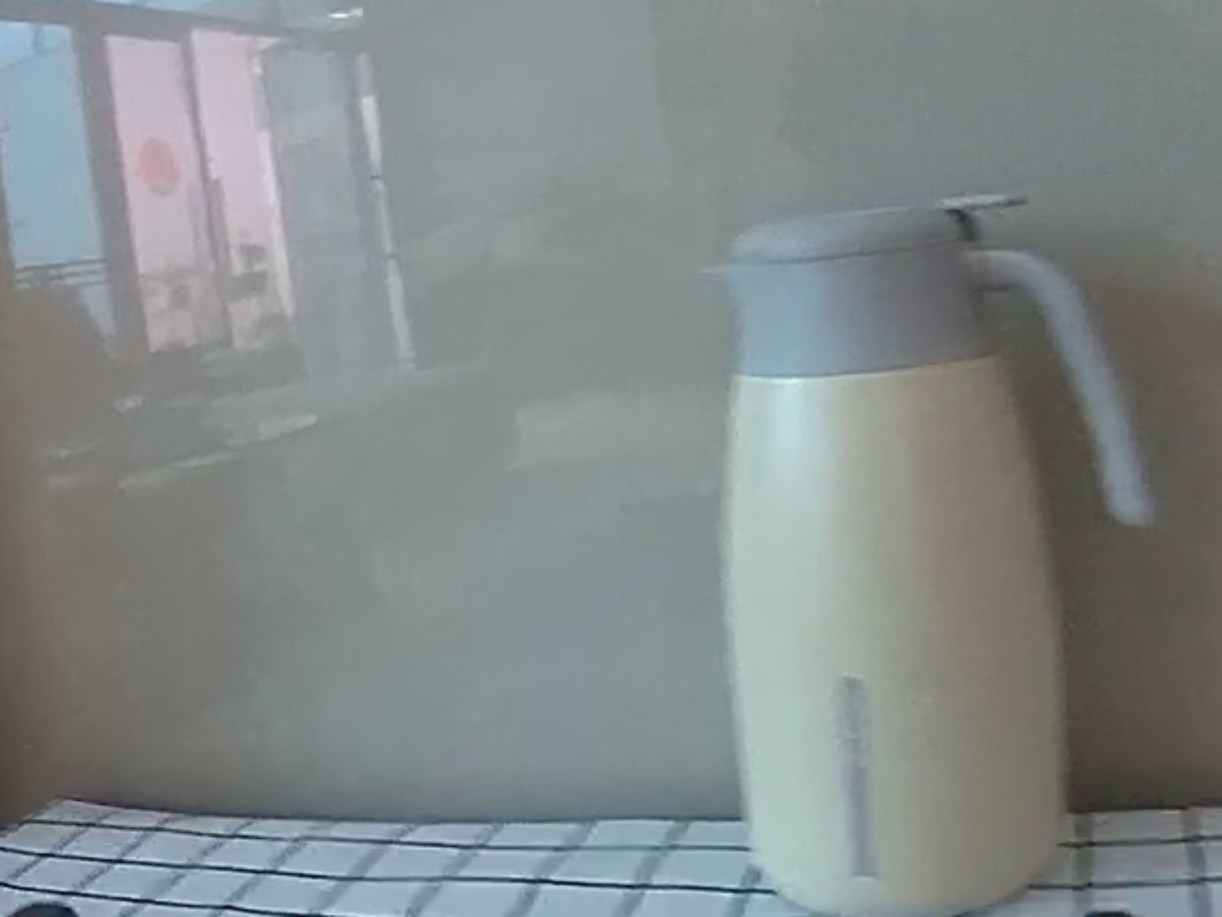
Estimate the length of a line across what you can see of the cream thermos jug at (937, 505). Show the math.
Physical span ≈ 26.8 cm
Endpoints: (937, 206), (937, 916)
Span in pixels = 916 - 206 = 710 px
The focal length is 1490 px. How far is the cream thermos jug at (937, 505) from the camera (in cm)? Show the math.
Distance = focal length * physical span / span in pixels = 1490 * 26.8 / 710 = 56.2 cm
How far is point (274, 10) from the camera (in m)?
0.69
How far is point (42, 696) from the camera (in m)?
0.83
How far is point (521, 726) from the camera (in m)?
0.73
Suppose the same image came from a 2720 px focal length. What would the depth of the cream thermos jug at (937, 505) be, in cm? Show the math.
Distance = focal length * physical span / span in pixels = 2720 * 26.8 / 710 = 102.7 cm
